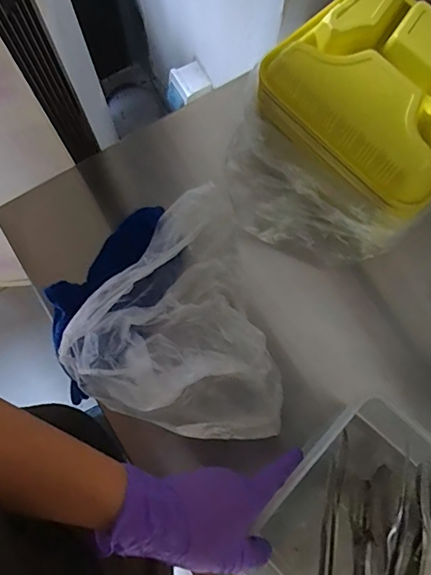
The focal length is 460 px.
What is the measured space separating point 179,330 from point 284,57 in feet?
0.987

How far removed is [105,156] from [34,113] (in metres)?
0.158

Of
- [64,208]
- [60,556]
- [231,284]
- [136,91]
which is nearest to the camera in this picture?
[60,556]

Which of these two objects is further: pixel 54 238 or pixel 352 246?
pixel 54 238

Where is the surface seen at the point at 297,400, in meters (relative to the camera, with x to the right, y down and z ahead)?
(0.096, 0.132, 0.530)

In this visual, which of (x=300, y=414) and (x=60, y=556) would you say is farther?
(x=300, y=414)

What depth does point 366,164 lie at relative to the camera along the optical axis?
17.64 inches

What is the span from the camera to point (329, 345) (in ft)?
1.707

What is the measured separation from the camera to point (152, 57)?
4.497 ft

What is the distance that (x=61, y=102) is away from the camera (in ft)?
2.411

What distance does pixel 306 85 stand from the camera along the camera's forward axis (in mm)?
462

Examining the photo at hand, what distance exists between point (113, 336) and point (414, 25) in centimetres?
43.6

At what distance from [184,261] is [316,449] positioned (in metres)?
0.232

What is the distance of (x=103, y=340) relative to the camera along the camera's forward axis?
413 millimetres

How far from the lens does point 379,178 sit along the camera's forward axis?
0.447 meters

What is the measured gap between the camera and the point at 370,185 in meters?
0.455

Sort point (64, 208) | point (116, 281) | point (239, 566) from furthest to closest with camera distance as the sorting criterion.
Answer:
point (64, 208), point (116, 281), point (239, 566)

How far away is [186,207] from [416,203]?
0.232 metres

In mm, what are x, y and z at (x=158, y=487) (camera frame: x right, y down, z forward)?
(-42, 146, 333)

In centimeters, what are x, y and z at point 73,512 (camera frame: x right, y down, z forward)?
(-9.1, 14.5, 29.3)

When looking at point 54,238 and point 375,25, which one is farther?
point 54,238

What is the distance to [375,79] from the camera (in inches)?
17.82
